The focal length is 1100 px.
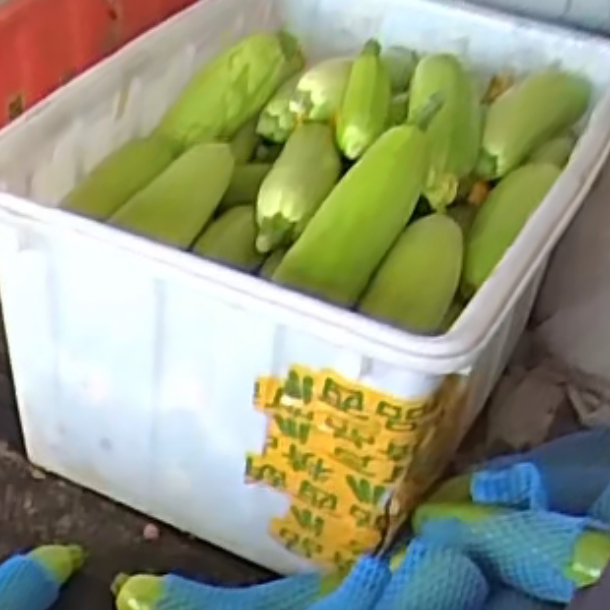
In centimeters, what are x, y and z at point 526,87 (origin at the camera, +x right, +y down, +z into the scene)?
(23.7, -23.3, 124.0)

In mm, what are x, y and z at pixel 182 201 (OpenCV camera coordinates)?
(-133, -111, 1193)

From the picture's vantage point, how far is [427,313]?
102.0cm

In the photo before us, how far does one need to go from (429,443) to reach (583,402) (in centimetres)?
31.3

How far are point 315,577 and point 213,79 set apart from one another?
0.538 metres

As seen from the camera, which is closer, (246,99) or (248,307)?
(248,307)

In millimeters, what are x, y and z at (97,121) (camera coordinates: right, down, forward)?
(-206, -182, 1098)

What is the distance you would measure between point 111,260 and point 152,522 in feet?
1.123

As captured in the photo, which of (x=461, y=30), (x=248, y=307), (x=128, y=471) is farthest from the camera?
(x=461, y=30)

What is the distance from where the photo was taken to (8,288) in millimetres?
997

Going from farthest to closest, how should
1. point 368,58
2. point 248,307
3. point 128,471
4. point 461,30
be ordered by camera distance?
1. point 461,30
2. point 368,58
3. point 128,471
4. point 248,307

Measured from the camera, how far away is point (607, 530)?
0.877 metres

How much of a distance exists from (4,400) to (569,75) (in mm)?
734

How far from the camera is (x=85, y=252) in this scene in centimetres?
90.7

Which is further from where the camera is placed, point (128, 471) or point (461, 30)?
point (461, 30)

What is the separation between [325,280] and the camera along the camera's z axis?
37.15 inches

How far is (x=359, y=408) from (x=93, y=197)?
39.0 cm

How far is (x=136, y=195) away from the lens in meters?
1.134

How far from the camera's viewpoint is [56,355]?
103.1cm

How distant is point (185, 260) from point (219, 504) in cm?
28.6

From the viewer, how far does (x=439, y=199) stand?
1.095 meters

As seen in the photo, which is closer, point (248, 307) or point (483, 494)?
point (248, 307)

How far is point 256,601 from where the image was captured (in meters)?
0.980
